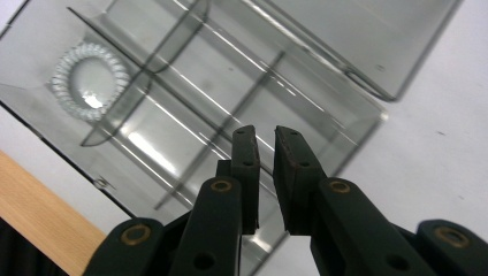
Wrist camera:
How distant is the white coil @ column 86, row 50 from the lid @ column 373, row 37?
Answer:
19.4cm
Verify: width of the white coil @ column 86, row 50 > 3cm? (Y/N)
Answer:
Y
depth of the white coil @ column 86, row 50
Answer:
17.1cm
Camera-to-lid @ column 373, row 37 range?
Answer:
16.4cm
